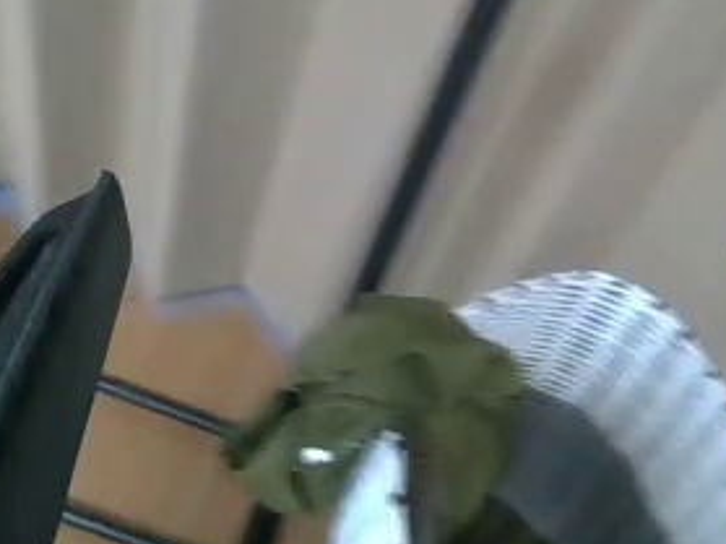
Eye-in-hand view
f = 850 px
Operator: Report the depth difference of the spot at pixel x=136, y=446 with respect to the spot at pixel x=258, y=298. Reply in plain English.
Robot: Just about -6in.
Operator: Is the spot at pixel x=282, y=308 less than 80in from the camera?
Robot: yes
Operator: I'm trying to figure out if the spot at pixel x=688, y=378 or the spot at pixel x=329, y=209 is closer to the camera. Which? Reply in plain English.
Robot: The closer one is the spot at pixel x=688, y=378.
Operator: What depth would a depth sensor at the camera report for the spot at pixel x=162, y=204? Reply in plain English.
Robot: 39in, roughly.
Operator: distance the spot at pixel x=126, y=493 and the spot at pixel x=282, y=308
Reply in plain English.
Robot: That's roughly 12in.
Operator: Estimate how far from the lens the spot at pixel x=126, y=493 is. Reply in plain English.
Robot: The spot at pixel x=126, y=493 sits about 35in away.
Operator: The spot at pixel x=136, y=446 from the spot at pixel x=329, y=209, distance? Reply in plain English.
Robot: Best guess: 13in.
